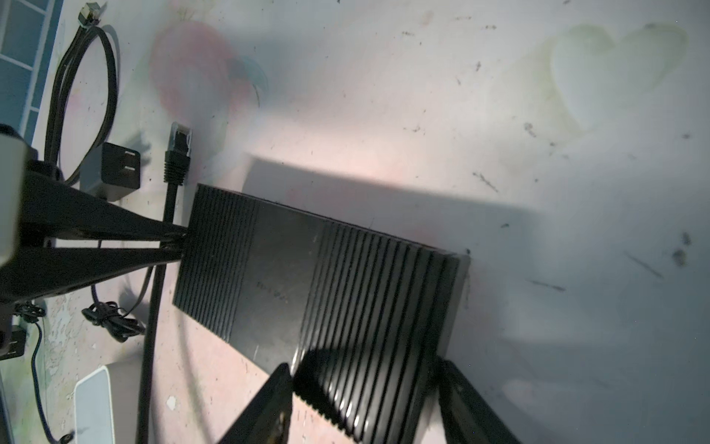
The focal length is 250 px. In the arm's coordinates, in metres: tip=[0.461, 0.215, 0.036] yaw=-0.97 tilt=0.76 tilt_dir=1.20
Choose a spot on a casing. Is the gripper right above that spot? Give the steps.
Casing: pixel (307, 284)
Where the gripper would land: (358, 375)
Gap right in the image ≈ -0.018 m
Gap up in the image ≈ 0.032 m
Image right, in the arm's axes = (cos(yaw), sin(yaw)) = (cos(-0.97), sin(-0.97)) = (0.565, -0.825)
Image up, in the arm's axes = (-sin(yaw), cos(yaw)) = (0.825, 0.565)
Move = gap right × image right + gap up × image up = -0.018 × (0.565, -0.825) + 0.032 × (0.825, 0.565) = (0.016, 0.033) m
New position = tip + move = (0.461, 0.215) + (0.016, 0.033) = (0.477, 0.248) m
Length of the move = √(0.016² + 0.033²) = 0.037 m
Lined up (within 0.02 m)? 0.037 ≥ 0.02, so no
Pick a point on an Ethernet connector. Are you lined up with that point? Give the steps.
Ethernet connector: pixel (178, 154)
Where the gripper would land: (358, 375)
Gap right in the image ≈ -0.152 m
Gap up in the image ≈ 0.116 m
Image right, in the arm's axes = (cos(yaw), sin(yaw)) = (cos(-0.97), sin(-0.97)) = (0.565, -0.825)
Image up, in the arm's axes = (-sin(yaw), cos(yaw)) = (0.825, 0.565)
Move = gap right × image right + gap up × image up = -0.152 × (0.565, -0.825) + 0.116 × (0.825, 0.565) = (0.010, 0.191) m
New position = tip + move = (0.461, 0.215) + (0.010, 0.191) = (0.471, 0.406) m
Length of the move = √(0.010² + 0.191²) = 0.191 m
Lined up (within 0.02 m)? 0.191 ≥ 0.02, so no
